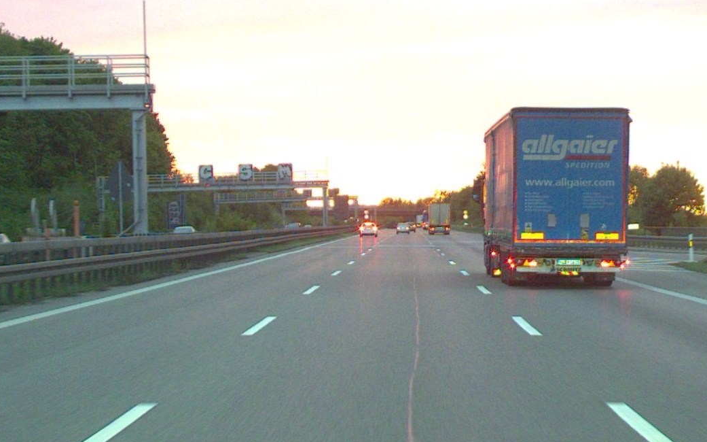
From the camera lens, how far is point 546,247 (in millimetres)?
50616

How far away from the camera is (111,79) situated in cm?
7710

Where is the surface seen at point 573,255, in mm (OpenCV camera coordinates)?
(4804, 736, 50668)

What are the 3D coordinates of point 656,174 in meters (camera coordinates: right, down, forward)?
(6.56, -1.01, 50.24)

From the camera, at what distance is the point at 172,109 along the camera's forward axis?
77192mm

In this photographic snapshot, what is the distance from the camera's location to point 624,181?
166 feet

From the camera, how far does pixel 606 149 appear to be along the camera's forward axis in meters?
50.5

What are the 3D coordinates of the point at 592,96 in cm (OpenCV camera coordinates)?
(521, -268, 5060)

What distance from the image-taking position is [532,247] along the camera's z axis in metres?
52.7

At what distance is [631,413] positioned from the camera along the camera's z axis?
1836cm

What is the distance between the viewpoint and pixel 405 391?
68.2 ft

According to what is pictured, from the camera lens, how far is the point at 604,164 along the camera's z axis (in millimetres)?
50498
